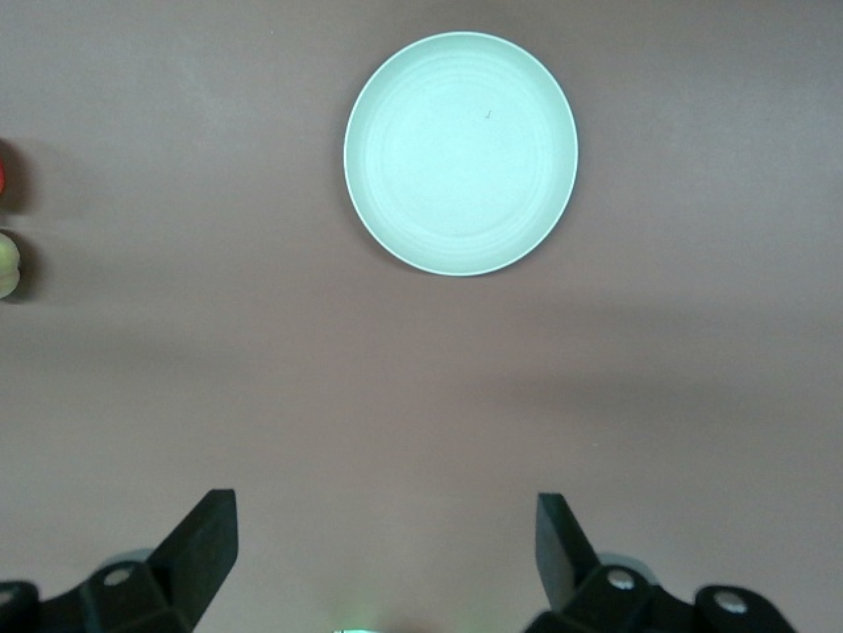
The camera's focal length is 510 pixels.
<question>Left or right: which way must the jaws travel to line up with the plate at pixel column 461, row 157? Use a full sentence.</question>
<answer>Measured against the claw, the plate at pixel column 461, row 157 lies right.</answer>
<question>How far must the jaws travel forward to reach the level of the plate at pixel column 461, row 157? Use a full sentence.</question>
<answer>Along where the gripper points, the separation between its tips and the plate at pixel column 461, row 157 is 36.6 centimeters.</answer>
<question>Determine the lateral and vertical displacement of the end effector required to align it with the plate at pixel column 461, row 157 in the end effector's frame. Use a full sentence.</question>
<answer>To center the plate at pixel column 461, row 157 on the tool axis, the gripper moves 5.1 centimeters to the right and 17.9 centimeters up.</answer>
